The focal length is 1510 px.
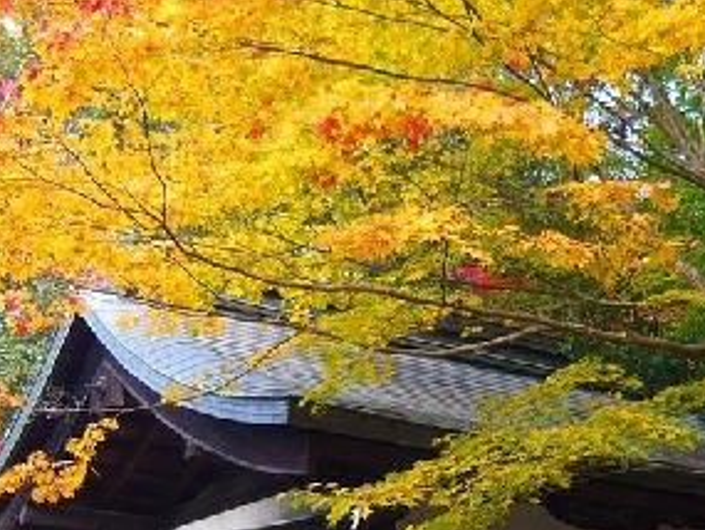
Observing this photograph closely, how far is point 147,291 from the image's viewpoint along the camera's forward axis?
809 centimetres

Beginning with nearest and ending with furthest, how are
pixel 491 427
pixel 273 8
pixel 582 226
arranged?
pixel 273 8 < pixel 491 427 < pixel 582 226

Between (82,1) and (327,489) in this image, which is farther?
(327,489)

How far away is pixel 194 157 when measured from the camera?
7.64 meters

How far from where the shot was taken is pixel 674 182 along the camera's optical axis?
33.5ft

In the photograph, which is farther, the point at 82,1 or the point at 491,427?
the point at 491,427

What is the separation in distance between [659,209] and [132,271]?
380cm

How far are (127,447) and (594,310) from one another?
135 inches

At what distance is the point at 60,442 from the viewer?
35.6ft

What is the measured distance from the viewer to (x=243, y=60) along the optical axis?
6.97 m

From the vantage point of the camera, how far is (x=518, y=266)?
422 inches

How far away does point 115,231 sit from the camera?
23.9 ft

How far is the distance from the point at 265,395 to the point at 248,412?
6.4 inches

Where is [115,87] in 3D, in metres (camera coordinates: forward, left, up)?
(6.73, 1.03, 0.77)

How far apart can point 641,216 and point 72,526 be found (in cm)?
551

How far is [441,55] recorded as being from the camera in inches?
265

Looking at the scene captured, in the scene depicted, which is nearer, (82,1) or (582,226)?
(82,1)

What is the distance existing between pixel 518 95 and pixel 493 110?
2.74ft

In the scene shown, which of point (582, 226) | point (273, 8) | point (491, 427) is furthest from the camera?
point (582, 226)

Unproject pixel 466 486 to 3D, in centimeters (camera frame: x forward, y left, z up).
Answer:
(745, -56, -110)

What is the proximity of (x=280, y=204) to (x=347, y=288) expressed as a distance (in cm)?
159

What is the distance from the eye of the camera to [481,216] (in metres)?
9.17

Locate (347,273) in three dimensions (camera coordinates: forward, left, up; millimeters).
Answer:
(8773, 23, -50)
